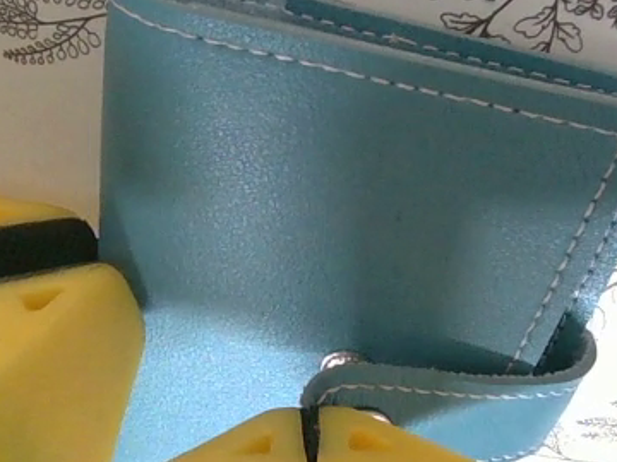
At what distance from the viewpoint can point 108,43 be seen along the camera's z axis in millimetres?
93

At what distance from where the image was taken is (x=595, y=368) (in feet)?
0.40

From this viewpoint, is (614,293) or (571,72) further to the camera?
(614,293)

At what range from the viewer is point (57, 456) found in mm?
86

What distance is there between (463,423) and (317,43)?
6.2 centimetres

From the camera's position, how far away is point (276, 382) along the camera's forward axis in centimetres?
11.2

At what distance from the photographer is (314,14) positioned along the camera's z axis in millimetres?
93

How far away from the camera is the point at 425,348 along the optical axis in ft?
0.34

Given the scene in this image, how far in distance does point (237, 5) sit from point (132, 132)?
0.078ft

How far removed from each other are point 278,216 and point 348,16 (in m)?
0.03

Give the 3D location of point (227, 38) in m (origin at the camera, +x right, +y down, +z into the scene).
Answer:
(-0.010, -0.025, 0.084)

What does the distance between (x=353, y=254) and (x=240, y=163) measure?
21 mm

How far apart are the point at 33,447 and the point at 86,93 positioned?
5.8 centimetres

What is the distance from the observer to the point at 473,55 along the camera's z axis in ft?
0.30

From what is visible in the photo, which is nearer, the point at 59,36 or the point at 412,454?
the point at 412,454

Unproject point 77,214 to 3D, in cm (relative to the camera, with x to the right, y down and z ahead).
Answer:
(-4.4, -0.3, 12.6)

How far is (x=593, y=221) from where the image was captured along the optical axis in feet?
0.29

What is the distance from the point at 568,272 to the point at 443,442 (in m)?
0.03

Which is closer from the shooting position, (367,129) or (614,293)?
(367,129)

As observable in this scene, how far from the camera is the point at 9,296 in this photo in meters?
0.09

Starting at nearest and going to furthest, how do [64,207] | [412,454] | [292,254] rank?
[412,454], [292,254], [64,207]

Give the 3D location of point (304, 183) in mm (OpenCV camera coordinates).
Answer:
(-1, -7, 92)

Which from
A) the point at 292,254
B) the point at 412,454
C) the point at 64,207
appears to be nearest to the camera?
the point at 412,454
